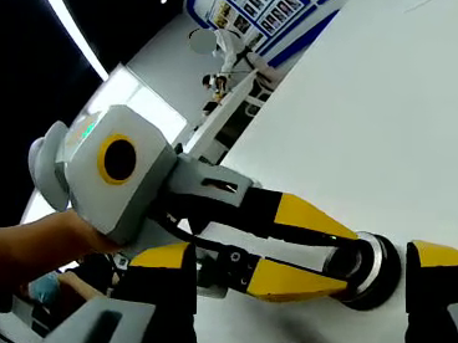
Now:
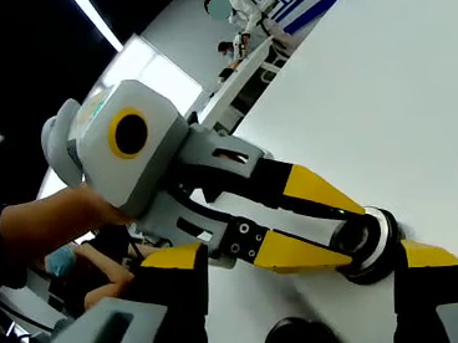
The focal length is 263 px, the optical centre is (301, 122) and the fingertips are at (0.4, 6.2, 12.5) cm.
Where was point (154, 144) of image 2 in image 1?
[143, 171]
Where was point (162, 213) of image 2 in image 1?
[150, 241]
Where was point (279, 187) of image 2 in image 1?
[270, 215]
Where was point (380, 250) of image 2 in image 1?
[375, 274]
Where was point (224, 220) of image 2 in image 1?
[215, 249]
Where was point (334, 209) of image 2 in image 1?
[326, 235]
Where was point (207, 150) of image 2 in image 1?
[195, 180]
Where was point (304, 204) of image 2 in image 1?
[295, 231]
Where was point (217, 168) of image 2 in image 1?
[206, 197]
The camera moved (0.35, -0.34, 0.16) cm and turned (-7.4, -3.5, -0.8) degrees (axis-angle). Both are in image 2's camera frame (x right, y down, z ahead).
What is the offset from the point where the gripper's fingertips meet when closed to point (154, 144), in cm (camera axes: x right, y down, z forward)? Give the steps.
Same point in image 1: (143, 171)
Lens distortion: too large to triangulate
Estimated depth ≈ 14.1 cm
Right of the camera ≈ -8.8 cm
Down from the camera ≈ 1.3 cm
Offset = (right, down, depth) − fingertips = (-8.8, 1.3, 14.1) − (0.4, 6.2, 12.5) = (-9.2, -4.9, 1.6) cm
Between the fingers? no
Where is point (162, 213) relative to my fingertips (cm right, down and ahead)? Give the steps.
Same point in image 1: (150, 241)
Lens distortion: too large to triangulate
Estimated depth ≈ 14.5 cm
Right of the camera ≈ -8.9 cm
Down from the camera ≈ 5.8 cm
Offset = (right, down, depth) − fingertips = (-8.9, 5.8, 14.5) − (0.4, 6.2, 12.5) = (-9.3, -0.4, 2.0) cm
Between the fingers? no
